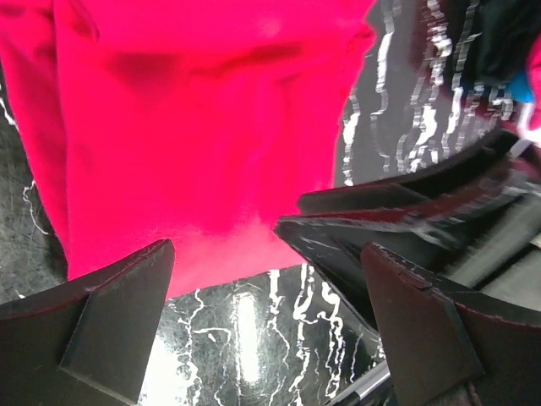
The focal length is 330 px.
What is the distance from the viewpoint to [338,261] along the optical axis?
176 millimetres

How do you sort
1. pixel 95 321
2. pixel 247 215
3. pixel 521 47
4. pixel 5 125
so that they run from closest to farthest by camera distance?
1. pixel 95 321
2. pixel 5 125
3. pixel 247 215
4. pixel 521 47

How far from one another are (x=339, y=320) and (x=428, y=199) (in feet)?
0.83

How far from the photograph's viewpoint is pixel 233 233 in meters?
0.22

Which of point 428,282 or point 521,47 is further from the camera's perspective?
point 521,47

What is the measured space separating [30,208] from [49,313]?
136mm

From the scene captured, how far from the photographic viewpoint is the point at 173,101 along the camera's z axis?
0.594ft

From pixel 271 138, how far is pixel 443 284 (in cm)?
15.3

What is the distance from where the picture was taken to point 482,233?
0.13 m

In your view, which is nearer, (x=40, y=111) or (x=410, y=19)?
(x=40, y=111)

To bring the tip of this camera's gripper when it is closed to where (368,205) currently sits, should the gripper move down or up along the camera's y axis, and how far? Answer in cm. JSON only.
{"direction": "up", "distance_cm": 2.0}

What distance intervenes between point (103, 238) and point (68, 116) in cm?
6.5

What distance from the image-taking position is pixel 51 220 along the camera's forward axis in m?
0.17

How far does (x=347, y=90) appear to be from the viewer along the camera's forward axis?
10.22 inches

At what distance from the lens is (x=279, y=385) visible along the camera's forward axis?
1.175 feet

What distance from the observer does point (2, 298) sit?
0.18 m

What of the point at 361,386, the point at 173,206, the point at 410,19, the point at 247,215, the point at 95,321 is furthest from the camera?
the point at 361,386

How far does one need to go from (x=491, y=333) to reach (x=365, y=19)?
26.8 centimetres

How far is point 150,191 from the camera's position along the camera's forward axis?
0.19 m

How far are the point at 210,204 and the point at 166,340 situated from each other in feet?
0.39

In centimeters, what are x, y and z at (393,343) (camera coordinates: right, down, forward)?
(4.2, 4.8, 11.3)

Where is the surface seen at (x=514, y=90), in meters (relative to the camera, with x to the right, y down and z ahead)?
(0.294, -0.140, 0.395)

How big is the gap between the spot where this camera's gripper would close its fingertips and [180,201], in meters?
0.08

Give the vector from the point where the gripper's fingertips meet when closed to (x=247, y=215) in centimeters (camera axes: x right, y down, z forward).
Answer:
(-1.5, -1.3, 7.5)

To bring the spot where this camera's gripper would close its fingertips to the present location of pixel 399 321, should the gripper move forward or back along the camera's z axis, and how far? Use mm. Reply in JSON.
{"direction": "back", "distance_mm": 41}

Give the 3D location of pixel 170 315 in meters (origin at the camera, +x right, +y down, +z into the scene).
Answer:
(-0.076, 0.082, 0.246)

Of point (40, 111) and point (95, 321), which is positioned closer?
point (95, 321)
